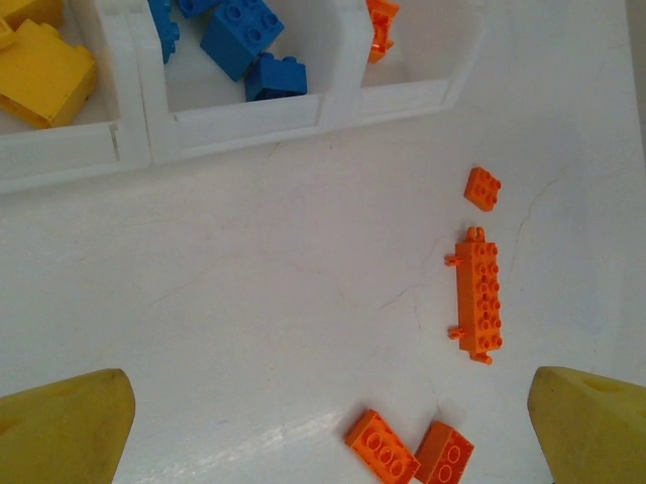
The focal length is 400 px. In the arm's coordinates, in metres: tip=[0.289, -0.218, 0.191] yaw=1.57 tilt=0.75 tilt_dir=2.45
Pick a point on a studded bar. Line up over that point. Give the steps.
Studded bar: at (477, 294)
Spot straight below the gripper: (185, 326)
Error right in the picture ~ 0.240 m
Error up in the picture ~ 0.013 m
Picture right, in the arm's axes = (cos(yaw), sin(yaw)) = (cos(1.57), sin(1.57)) = (0.001, 1.000)
Picture up, in the arm's axes = (-sin(yaw), cos(yaw)) = (-1.000, 0.001)
Move = error right * picture right + error up * picture up = 0.240 * (0.001, 1.000) + 0.013 * (-1.000, 0.001) = (-0.013, 0.240) m
Goal = tip + move = (0.289, -0.218) + (-0.013, 0.240) = (0.276, 0.022) m
Distance to move = sqrt((-0.013)**2 + 0.240**2) = 0.240 m
Lined up already (within 0.02 m)? 0.240 >= 0.02, so no
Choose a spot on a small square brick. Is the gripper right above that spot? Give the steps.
Small square brick: at (483, 188)
Spot straight below the gripper: (185, 326)
Error right in the picture ~ 0.259 m
Error up in the picture ~ 0.110 m
Picture right, in the arm's axes = (cos(yaw), sin(yaw)) = (cos(1.57), sin(1.57)) = (0.001, 1.000)
Picture up, in the arm's axes = (-sin(yaw), cos(yaw)) = (-1.000, 0.001)
Move = error right * picture right + error up * picture up = 0.259 * (0.001, 1.000) + 0.110 * (-1.000, 0.001) = (-0.110, 0.259) m
Goal = tip + move = (0.289, -0.218) + (-0.110, 0.259) = (0.179, 0.041) m
Distance to move = sqrt((-0.110)**2 + 0.259**2) = 0.281 m
Lined up (within 0.02 m)? 0.281 >= 0.02, so no
